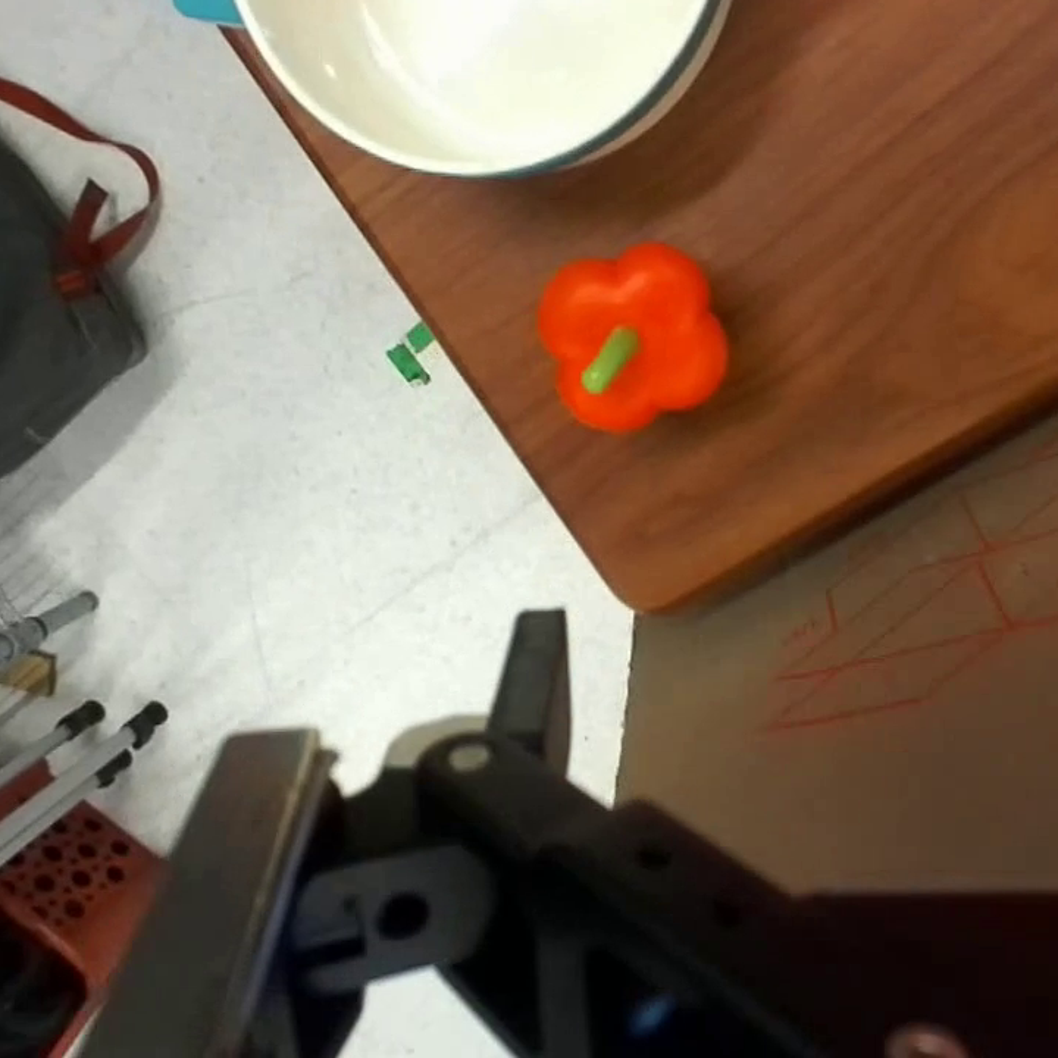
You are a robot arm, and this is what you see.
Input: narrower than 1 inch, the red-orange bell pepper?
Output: No
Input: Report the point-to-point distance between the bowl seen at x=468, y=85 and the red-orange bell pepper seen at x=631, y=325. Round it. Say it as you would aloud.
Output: Four inches
